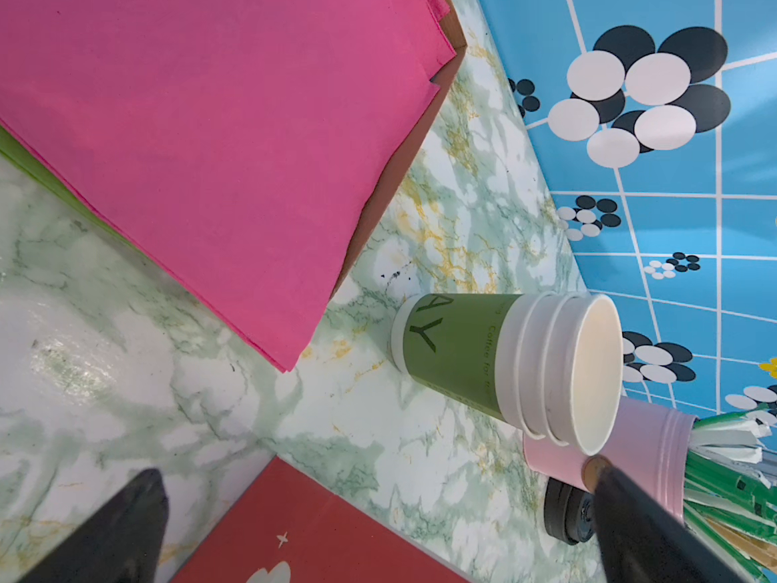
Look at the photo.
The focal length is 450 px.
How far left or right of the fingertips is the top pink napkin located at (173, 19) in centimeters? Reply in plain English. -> Roughly 7.4 centimetres to the left for the top pink napkin.
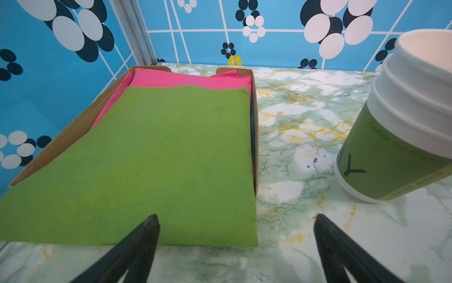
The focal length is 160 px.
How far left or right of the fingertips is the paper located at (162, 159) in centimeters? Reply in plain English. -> Roughly 6.9 centimetres to the left for the paper located at (162, 159).
